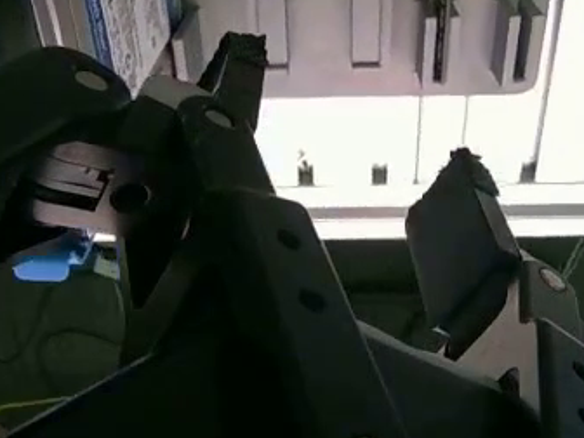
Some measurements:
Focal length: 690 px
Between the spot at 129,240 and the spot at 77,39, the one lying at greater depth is the spot at 77,39.
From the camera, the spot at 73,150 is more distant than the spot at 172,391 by 2.5 cm.
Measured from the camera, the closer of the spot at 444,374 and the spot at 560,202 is the spot at 444,374.
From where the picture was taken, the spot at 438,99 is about 34.4 cm away.
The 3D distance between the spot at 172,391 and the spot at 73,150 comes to 4.1 cm.
